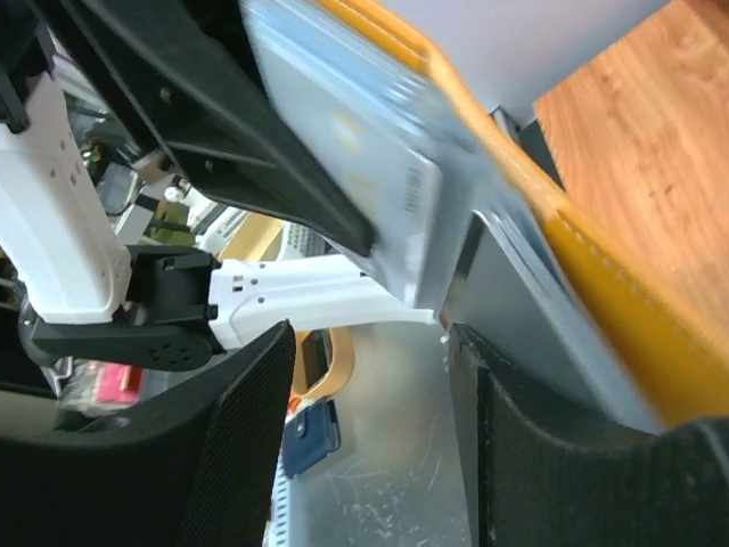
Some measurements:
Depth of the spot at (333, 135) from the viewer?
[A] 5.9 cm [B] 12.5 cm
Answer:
B
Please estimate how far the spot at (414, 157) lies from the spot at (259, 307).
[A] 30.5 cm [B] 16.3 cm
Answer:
A
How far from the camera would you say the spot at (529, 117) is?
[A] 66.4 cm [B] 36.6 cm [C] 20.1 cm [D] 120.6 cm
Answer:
A
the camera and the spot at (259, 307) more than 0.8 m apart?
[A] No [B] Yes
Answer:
A
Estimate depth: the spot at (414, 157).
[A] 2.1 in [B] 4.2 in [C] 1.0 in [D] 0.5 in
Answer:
B
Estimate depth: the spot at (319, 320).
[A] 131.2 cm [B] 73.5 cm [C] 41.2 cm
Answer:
C
